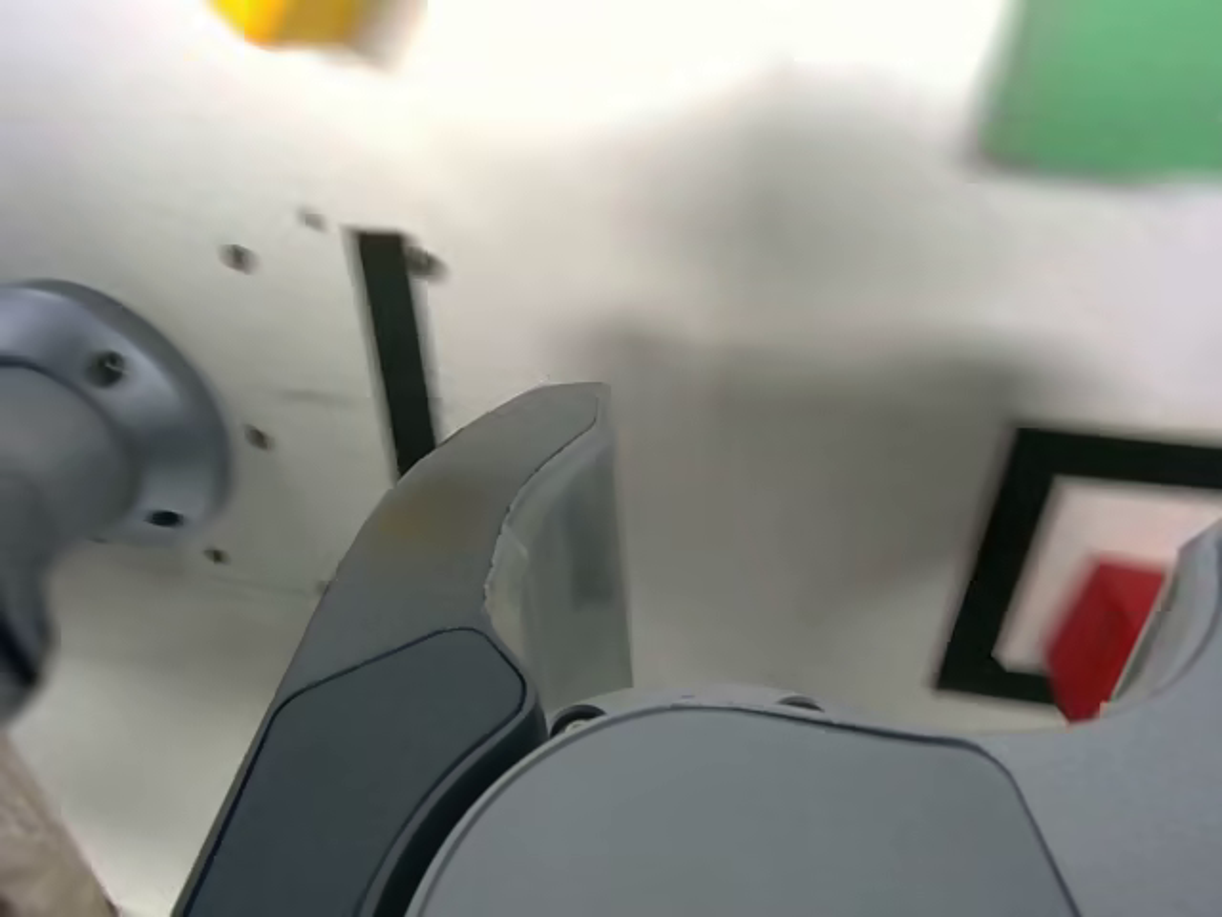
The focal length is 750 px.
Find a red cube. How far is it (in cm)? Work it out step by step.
Location: (1108, 635)
Opposite edges: (1062, 708), (1131, 562)
Size in the image = sqrt((1131 - 1062)^2 + (708 - 562)^2) = 161 px
True size ≈ 4.8 cm
Distance from the camera = focal length * true size / size in the image = 750 * 4.8 / 161 = 22.4 cm
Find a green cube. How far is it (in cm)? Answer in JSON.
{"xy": [1127, 86], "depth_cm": 16.0}
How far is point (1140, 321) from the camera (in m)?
0.183
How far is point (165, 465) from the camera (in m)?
0.261
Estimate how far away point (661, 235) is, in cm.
19.9
